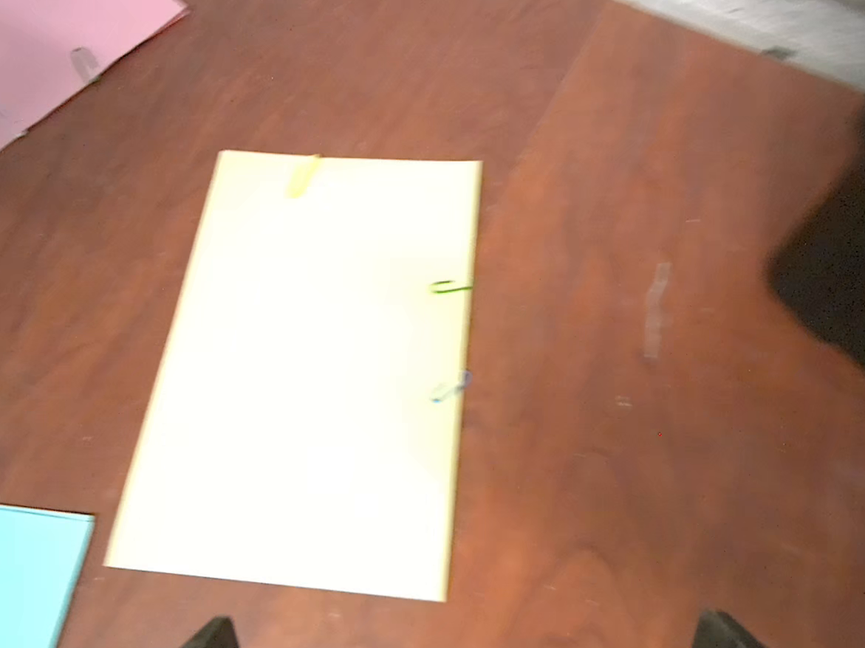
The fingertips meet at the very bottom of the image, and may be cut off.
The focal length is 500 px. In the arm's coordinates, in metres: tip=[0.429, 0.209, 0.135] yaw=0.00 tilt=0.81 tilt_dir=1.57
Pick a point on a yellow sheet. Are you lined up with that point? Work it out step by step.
Yellow sheet: pixel (292, 478)
Spot straight below the gripper: (474, 596)
Offset right in the picture ≈ -0.083 m
Offset up in the picture ≈ 0.046 m
Picture right, in the arm's axes = (cos(yaw), sin(yaw)) = (cos(0.00), sin(0.00)) = (1.000, 0.000)
Picture up, in the arm's axes = (-sin(yaw), cos(yaw)) = (0.000, 1.000)
Move = offset right × picture right + offset up × picture up = -0.083 × (1.000, 0.000) + 0.046 × (0.000, 1.000) = (-0.083, 0.046) m
New position = tip + move = (0.429, 0.209) + (-0.083, 0.046) = (0.346, 0.255) m
Distance to move = √((-0.083)² + 0.046²) = 0.095 m
Lined up (within 0.02 m)? 0.095 ≥ 0.02, so no
